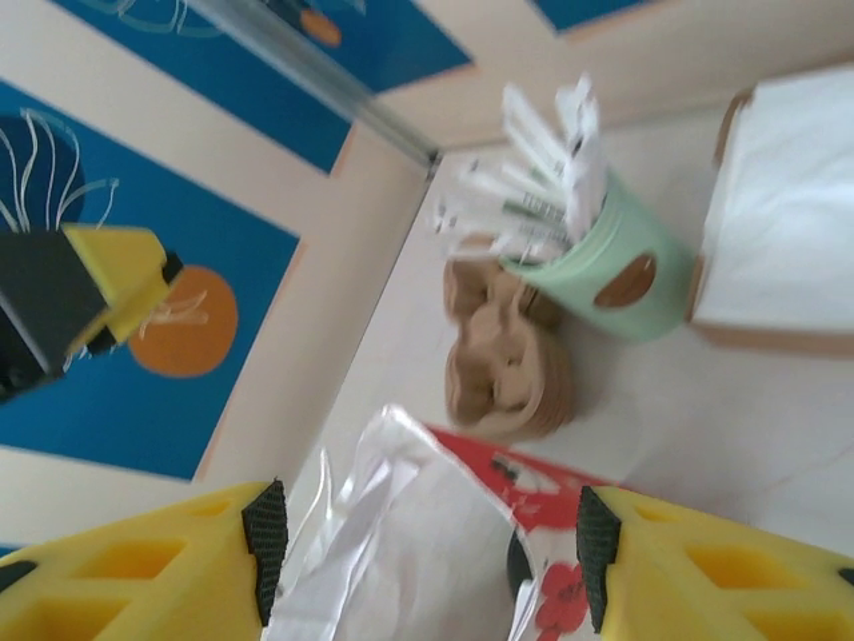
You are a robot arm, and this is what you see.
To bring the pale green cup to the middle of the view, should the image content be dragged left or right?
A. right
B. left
B.
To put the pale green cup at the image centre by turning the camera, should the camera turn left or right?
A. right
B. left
A.
